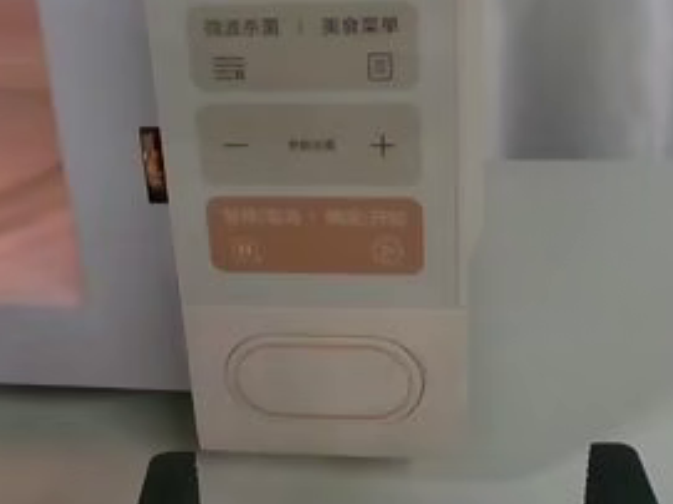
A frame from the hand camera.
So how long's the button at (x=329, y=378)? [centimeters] 5.7cm.
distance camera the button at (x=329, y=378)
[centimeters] 28.4cm.
